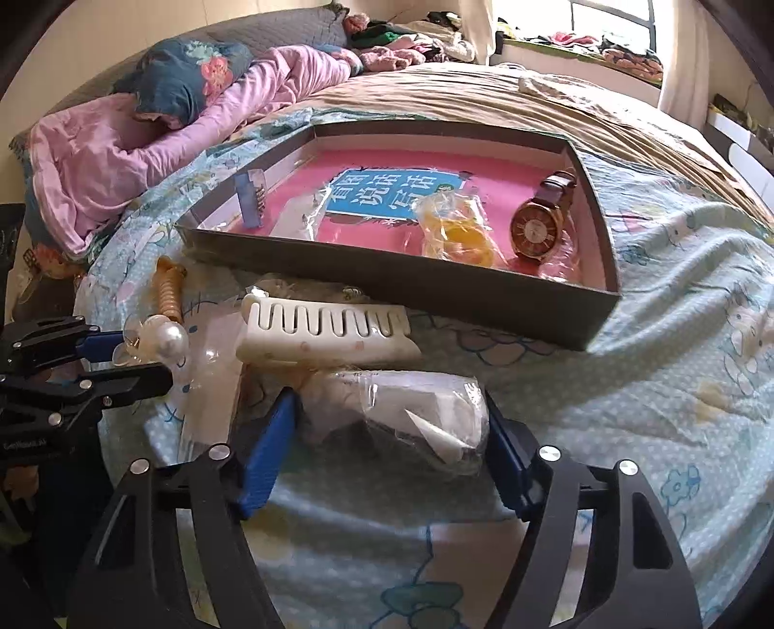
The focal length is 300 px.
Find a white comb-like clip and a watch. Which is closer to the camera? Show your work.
White comb-like clip: pixel (329, 329), depth ~ 11.4 cm
Watch: pixel (537, 228), depth ~ 15.0 cm
Comparison: 11.4 < 15.0
Closer to the camera: white comb-like clip
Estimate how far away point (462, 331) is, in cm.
14.0
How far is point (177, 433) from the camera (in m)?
0.118
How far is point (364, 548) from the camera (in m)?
0.079
